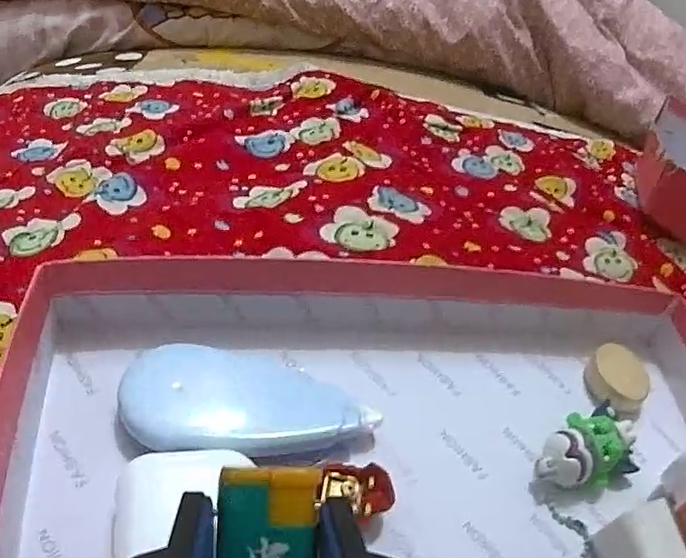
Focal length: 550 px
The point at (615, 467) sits 182 mm from the camera.
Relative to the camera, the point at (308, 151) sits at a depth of 348 mm.
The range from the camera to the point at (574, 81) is 626 mm.
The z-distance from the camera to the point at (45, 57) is 552 mm.
